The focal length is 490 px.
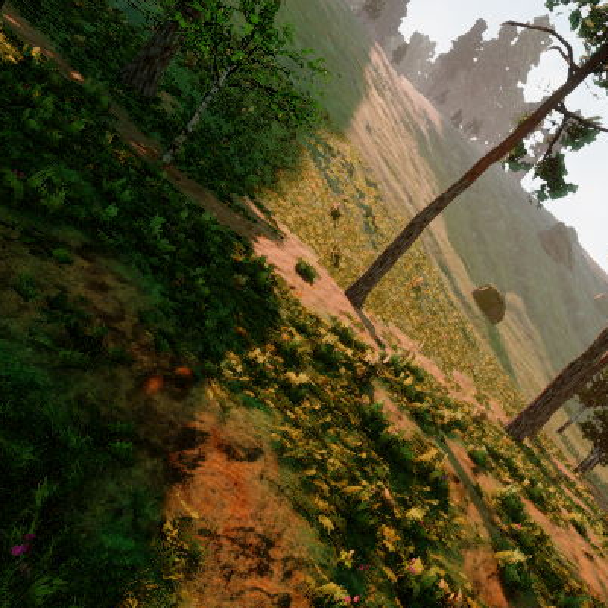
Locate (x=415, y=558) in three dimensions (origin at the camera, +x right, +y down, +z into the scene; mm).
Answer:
(1465, 3325, 5933)

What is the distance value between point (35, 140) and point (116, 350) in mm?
4418

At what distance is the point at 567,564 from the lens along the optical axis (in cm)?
862

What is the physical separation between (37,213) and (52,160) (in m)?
2.05

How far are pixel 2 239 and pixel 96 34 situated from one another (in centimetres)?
1613

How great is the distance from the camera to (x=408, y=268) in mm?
31703

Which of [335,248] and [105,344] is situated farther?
[335,248]

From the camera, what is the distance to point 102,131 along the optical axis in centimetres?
1082

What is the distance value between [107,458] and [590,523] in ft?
56.3

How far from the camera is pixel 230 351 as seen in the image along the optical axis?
22.5 ft

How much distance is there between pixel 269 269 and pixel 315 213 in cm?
1514

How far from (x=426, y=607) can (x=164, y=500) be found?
337cm

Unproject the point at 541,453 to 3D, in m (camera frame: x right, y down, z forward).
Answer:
(13.61, 8.54, 25.82)

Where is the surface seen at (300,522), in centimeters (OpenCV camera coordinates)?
(-3, 237, 509)

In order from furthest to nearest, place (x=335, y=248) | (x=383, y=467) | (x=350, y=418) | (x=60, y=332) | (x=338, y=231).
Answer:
(x=338, y=231) > (x=335, y=248) > (x=350, y=418) > (x=383, y=467) > (x=60, y=332)

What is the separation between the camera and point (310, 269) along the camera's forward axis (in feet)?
48.0

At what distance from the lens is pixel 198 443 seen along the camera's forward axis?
499cm

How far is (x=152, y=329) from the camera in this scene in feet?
19.4

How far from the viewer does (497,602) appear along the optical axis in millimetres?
6232

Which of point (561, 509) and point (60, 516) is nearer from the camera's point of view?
point (60, 516)

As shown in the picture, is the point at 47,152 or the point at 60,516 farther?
the point at 47,152

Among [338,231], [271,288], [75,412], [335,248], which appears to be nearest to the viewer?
[75,412]

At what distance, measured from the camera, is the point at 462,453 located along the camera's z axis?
416 inches
